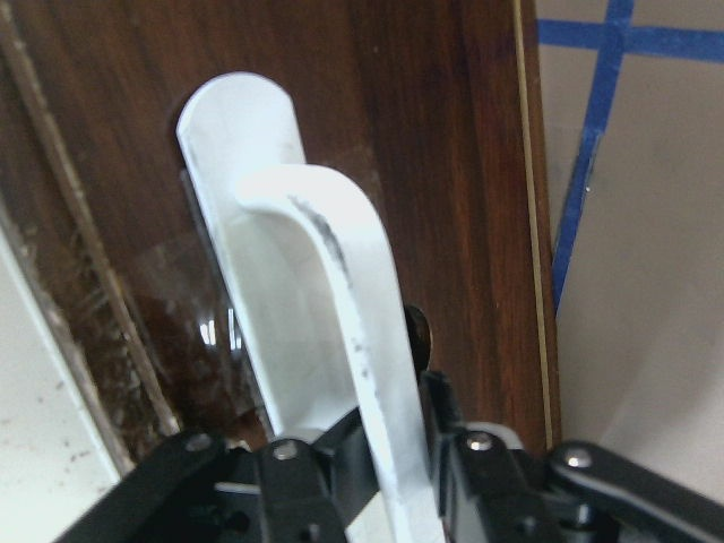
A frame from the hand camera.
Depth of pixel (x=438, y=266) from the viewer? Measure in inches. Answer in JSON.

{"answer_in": 7.9}

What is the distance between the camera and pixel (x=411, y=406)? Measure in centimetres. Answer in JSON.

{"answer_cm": 12.6}

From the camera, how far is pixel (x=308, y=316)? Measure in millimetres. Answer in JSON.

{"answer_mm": 147}

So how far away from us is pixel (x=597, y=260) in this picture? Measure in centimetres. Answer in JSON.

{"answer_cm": 24.4}

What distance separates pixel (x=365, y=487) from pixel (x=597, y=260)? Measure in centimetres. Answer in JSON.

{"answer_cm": 19.2}

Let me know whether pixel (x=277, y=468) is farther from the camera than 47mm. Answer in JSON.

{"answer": true}

